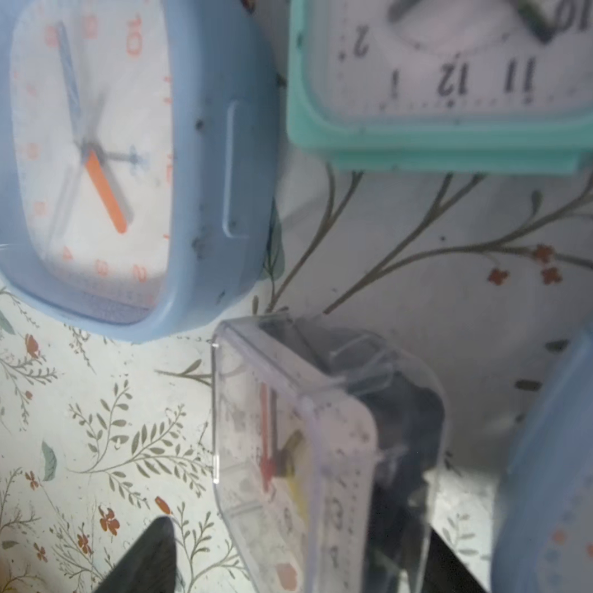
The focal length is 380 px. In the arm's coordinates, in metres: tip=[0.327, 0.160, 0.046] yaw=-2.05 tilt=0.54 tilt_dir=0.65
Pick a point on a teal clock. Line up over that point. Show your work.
Teal clock: at (484, 76)
Going straight down, the gripper lands at: (341, 471)
Offset right in the image ≈ 0.033 m
Offset up in the image ≈ 0.095 m
Image right, in the arm's axes = (cos(yaw), sin(yaw)) = (cos(-2.05), sin(-2.05)) = (-0.461, -0.887)
Image up, in the arm's axes = (-sin(yaw), cos(yaw)) = (0.887, -0.461)
Move = offset right × image right + offset up × image up = 0.033 × (-0.461, -0.887) + 0.095 × (0.887, -0.461) = (0.069, -0.073) m
Target = tip + move = (0.327, 0.160) + (0.069, -0.073) = (0.396, 0.087) m
Distance to move = √(0.069² + (-0.073)²) = 0.100 m
Lined up already (within 0.02 m)? 0.100 ≥ 0.02, so no
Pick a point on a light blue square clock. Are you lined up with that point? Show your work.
Light blue square clock: at (106, 167)
Going straight down, the gripper lands at: (341, 471)
Offset right in the image ≈ -0.060 m
Offset up in the image ≈ 0.087 m
Image right, in the arm's axes = (cos(yaw), sin(yaw)) = (cos(-2.05), sin(-2.05)) = (-0.461, -0.887)
Image up, in the arm's axes = (-sin(yaw), cos(yaw)) = (0.887, -0.461)
Move = offset right × image right + offset up × image up = -0.060 × (-0.461, -0.887) + 0.087 × (0.887, -0.461) = (0.105, 0.013) m
Target = tip + move = (0.327, 0.160) + (0.105, 0.013) = (0.432, 0.173) m
Distance to move = √(0.105² + 0.013²) = 0.106 m
Lined up (within 0.02 m)? 0.106 ≥ 0.02, so no
